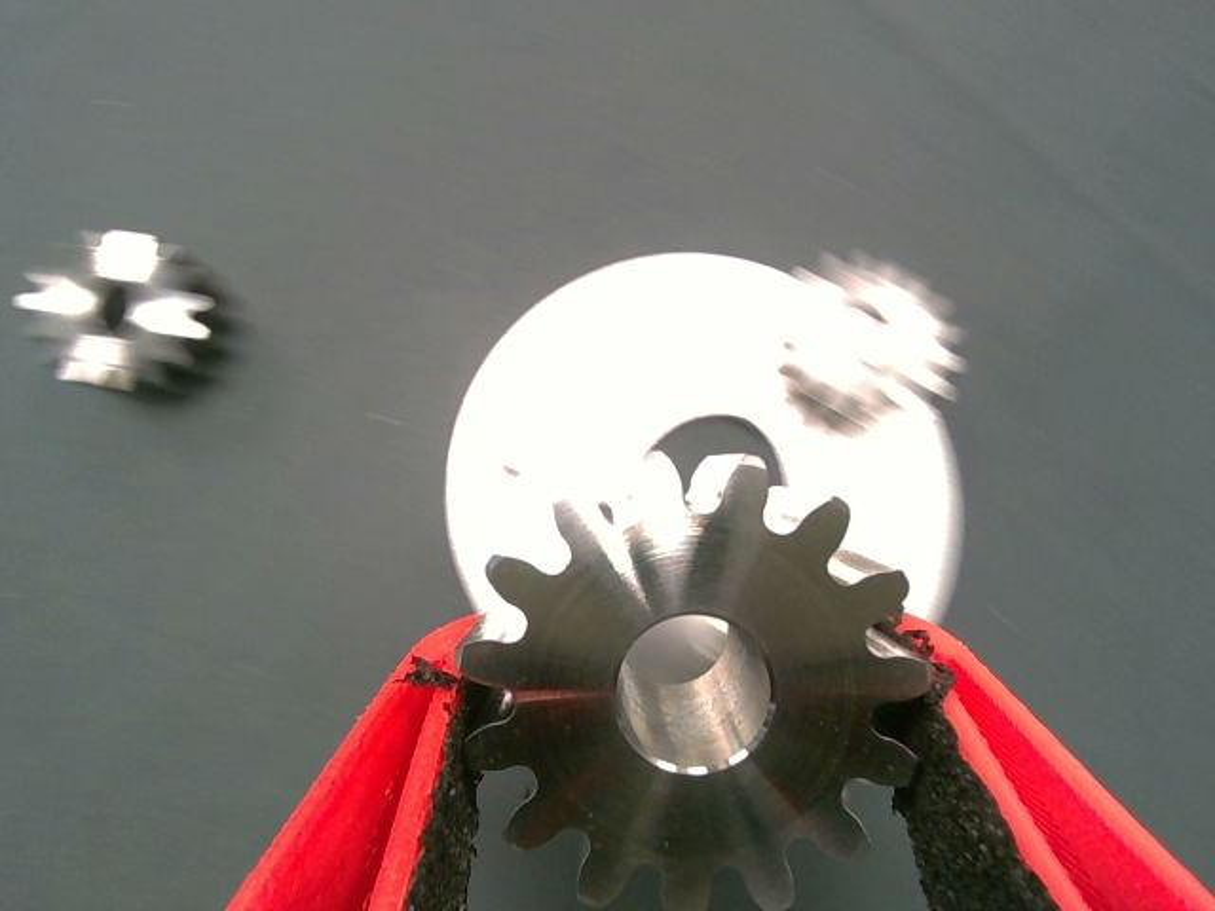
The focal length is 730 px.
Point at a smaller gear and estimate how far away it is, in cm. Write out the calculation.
Pixel: (128, 321)
Edges: (57, 358), (193, 264)
Apparent size = √((193 - 57)² + (358 - 264)²) = 165 px
Actual size ≈ 4.1 cm
Depth = focal length · actual size / apparent size = 730 · 4.1 / 165 = 18.1 cm
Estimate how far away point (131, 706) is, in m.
0.198
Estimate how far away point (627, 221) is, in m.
0.223
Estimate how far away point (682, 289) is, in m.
0.215
